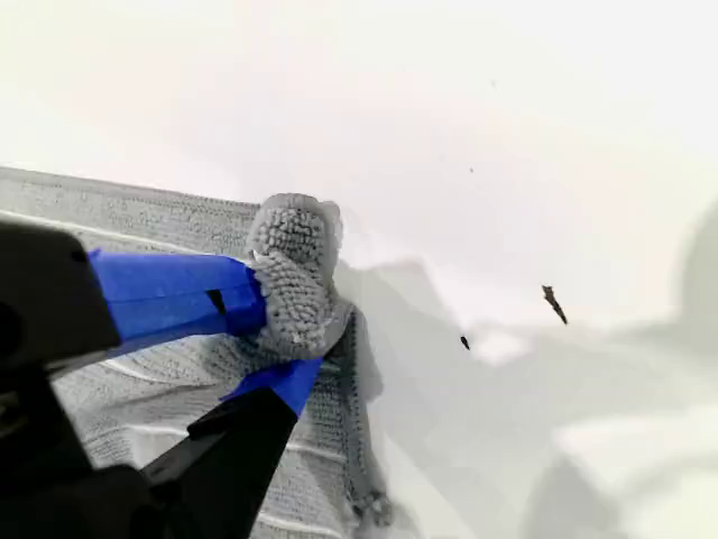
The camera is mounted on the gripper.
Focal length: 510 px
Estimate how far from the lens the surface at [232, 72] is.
approx. 15.7 cm
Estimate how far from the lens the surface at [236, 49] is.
approx. 15.4 cm
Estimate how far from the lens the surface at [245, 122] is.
approx. 15.9 cm
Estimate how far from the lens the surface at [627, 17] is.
approx. 11.3 cm
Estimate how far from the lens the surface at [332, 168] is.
approx. 14.9 cm
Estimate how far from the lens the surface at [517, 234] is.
approx. 13.0 cm
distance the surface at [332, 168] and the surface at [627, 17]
approx. 8.1 cm
